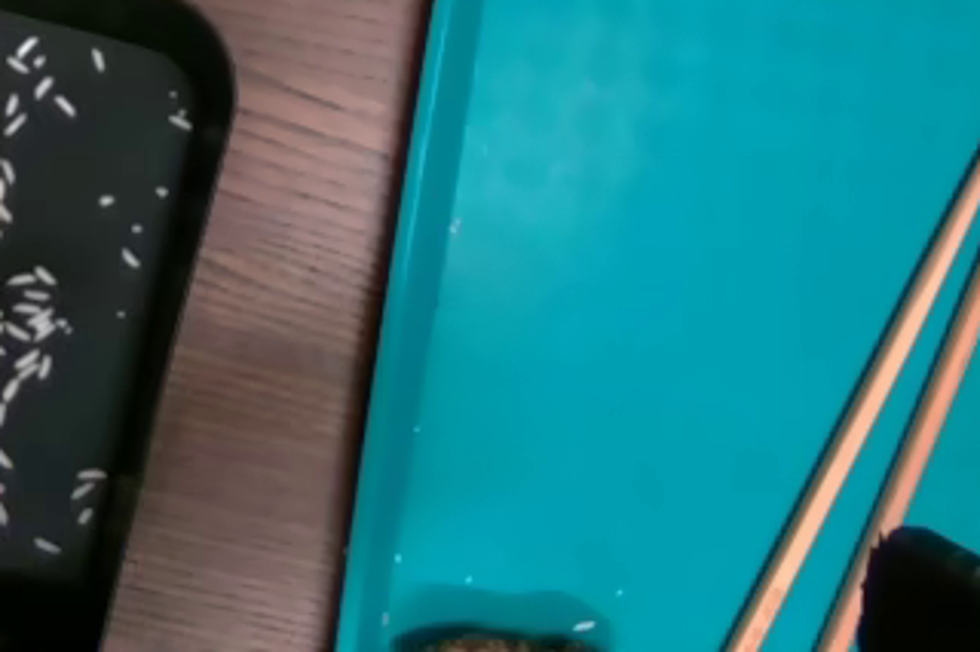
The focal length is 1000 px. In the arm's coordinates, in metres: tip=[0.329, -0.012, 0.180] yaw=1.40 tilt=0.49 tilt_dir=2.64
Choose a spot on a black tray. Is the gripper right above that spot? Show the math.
Black tray: pixel (130, 322)
Spot straight below the gripper: (274, 336)
Offset right in the image: about -0.038 m
Offset up in the image: about 0.005 m
Image right, in the arm's axes = (cos(yaw), sin(yaw)) = (cos(1.40), sin(1.40)) = (0.170, 0.985)
Image up, in the arm's axes = (-sin(yaw), cos(yaw)) = (-0.985, 0.170)
Move = offset right * image right + offset up * image up = -0.038 * (0.170, 0.985) + 0.005 * (-0.985, 0.170) = (-0.011, -0.037) m
New position = tip + move = (0.329, -0.012) + (-0.011, -0.037) = (0.318, -0.049) m
Length of the move = sqrt((-0.011)^2 + (-0.037)^2) = 0.039 m
Lined up (within 0.02 m)? 0.039 >= 0.02, so no
